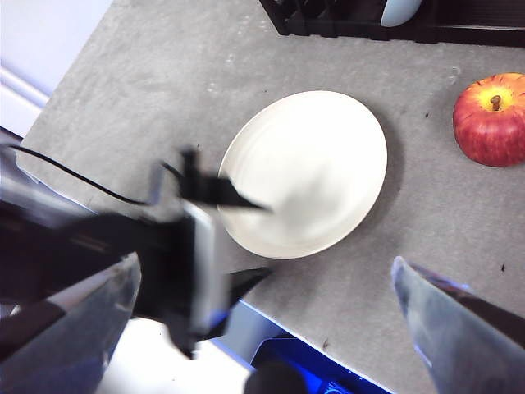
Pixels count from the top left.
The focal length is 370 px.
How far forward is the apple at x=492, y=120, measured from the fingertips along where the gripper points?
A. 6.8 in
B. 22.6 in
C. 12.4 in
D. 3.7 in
A
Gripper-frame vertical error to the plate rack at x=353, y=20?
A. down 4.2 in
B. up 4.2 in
B
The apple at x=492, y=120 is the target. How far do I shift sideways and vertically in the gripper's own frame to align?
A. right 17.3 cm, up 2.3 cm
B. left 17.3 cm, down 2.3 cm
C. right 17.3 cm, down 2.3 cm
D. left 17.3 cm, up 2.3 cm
A
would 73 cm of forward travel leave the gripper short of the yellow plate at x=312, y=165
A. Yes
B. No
B
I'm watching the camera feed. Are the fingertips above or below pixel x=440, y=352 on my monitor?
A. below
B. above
B
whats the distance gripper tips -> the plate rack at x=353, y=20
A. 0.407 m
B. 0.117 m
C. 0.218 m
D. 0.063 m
A
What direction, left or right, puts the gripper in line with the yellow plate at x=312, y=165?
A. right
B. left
A
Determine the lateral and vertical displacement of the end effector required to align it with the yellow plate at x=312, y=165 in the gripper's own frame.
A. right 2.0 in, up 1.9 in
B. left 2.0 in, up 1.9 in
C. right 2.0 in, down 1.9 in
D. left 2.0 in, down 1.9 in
C
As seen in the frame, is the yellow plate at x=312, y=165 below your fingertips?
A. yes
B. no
B
